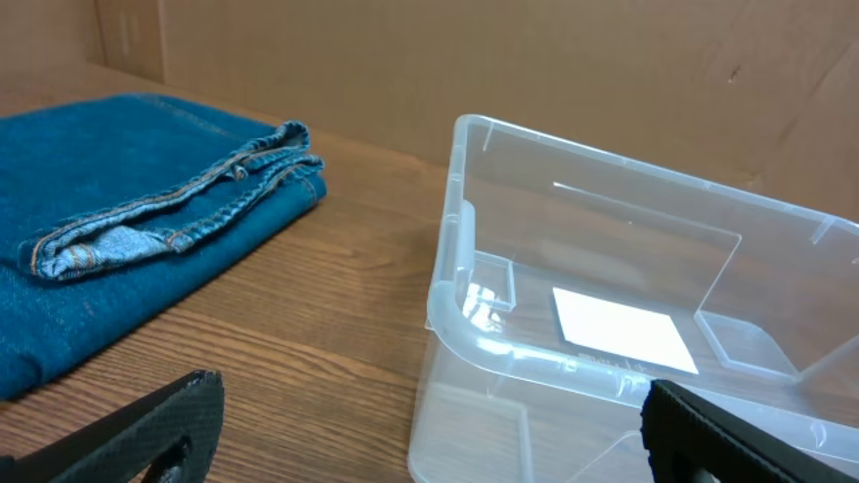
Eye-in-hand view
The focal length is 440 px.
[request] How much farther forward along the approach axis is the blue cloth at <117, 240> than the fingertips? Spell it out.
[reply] seventeen centimetres
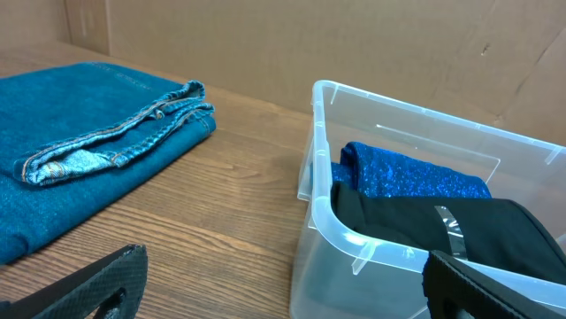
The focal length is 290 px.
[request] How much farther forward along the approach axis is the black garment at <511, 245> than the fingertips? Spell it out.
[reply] thirteen centimetres
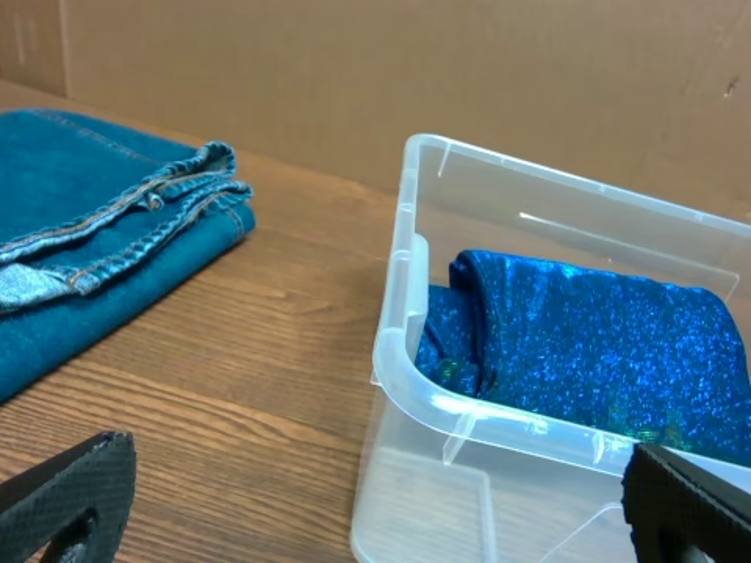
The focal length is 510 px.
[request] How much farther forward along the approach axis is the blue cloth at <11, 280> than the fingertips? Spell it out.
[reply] seventeen centimetres
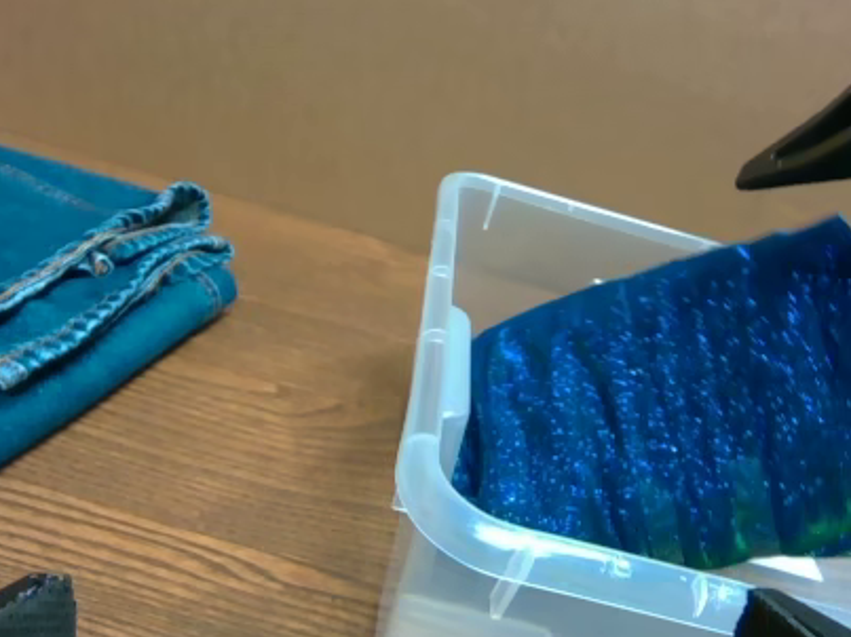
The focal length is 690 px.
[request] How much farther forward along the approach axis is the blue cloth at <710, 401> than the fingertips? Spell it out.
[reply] seventeen centimetres
